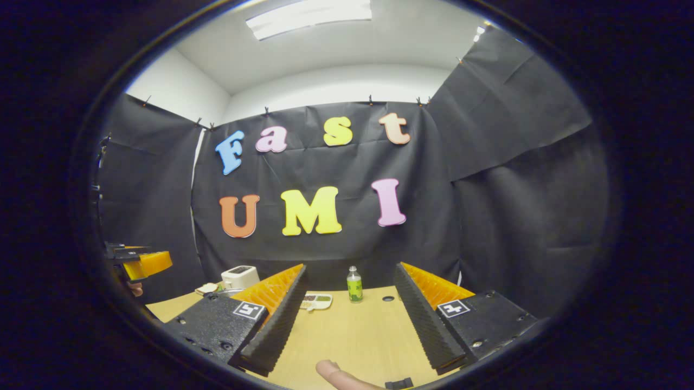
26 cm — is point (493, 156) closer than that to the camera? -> Nope
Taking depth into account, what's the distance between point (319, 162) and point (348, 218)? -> Around 44.2 cm.
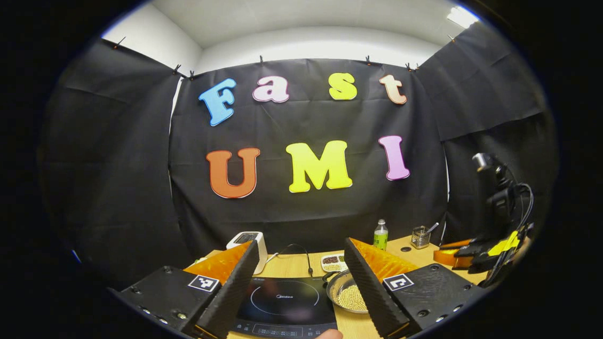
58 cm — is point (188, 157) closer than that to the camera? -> Nope
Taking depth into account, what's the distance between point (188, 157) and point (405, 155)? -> Around 128.4 cm.
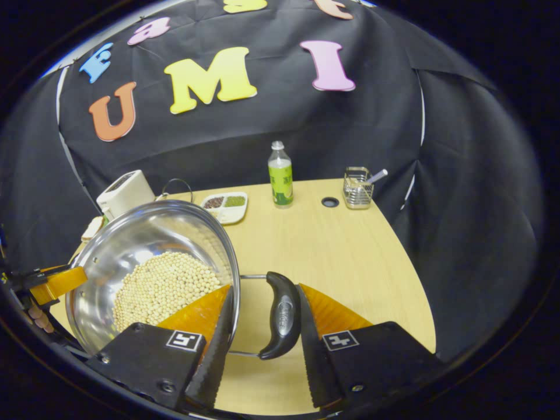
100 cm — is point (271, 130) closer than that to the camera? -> Yep
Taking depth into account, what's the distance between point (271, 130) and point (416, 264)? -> Around 103.5 cm.
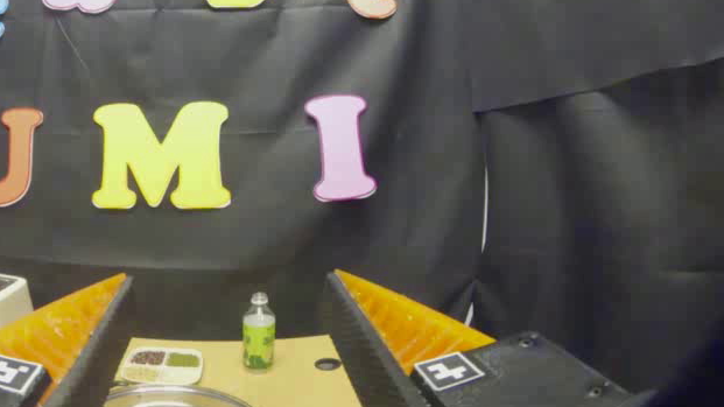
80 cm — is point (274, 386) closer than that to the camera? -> Yep
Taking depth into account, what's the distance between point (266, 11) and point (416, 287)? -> Around 99.8 cm.
